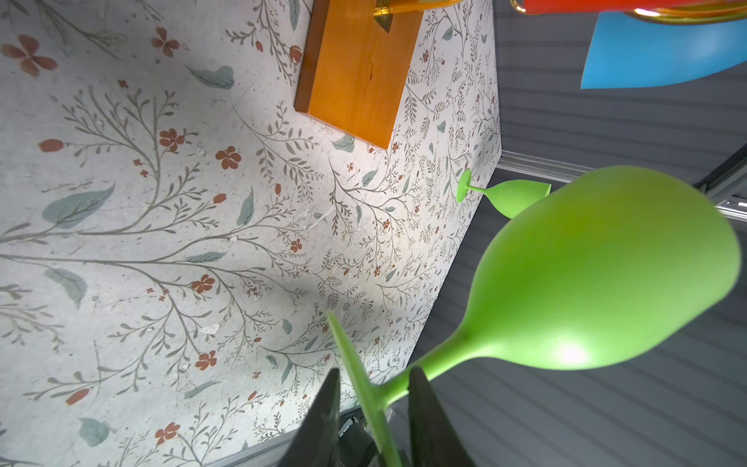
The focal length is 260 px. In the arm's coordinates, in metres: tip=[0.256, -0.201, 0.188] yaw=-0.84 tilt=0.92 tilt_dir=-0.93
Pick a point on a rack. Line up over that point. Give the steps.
Rack: at (355, 76)
Going straight down, the gripper lands at: (181, 230)
Offset right in the image ≈ 0.156 m
Offset up in the image ≈ 0.084 m
Image right, in the arm's axes = (cos(yaw), sin(yaw)) = (cos(-0.84), sin(-0.84)) = (0.667, -0.745)
Image up, in the arm's axes = (-sin(yaw), cos(yaw)) = (0.745, 0.667)
Move = offset right × image right + offset up × image up = 0.156 × (0.667, -0.745) + 0.084 × (0.745, 0.667) = (0.167, -0.060) m
Goal = tip + move = (0.256, -0.201) + (0.167, -0.060) = (0.423, -0.261) m
Length of the move = √(0.167² + (-0.060)²) = 0.177 m
Lined up before the move (within 0.02 m)? 0.177 ≥ 0.02, so no
